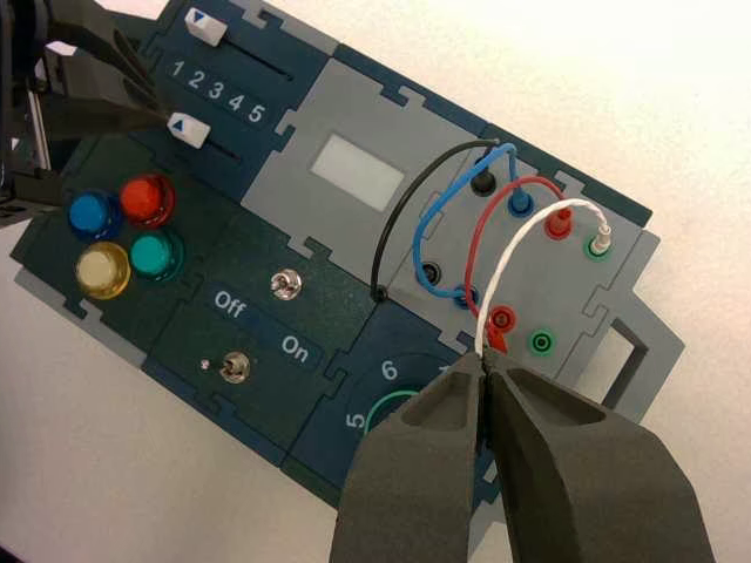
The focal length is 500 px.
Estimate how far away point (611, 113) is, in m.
0.350
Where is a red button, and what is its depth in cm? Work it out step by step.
Pixel: (147, 192)
Opposite edges: (147, 175), (147, 228)
Size in the image = 228 - 175 = 53 px
Actual size ≈ 3.0 cm
Distance = focal length · actual size / size in the image = 500 · 3.0 / 53 = 28.3 cm
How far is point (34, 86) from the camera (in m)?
0.192
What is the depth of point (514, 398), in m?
0.102
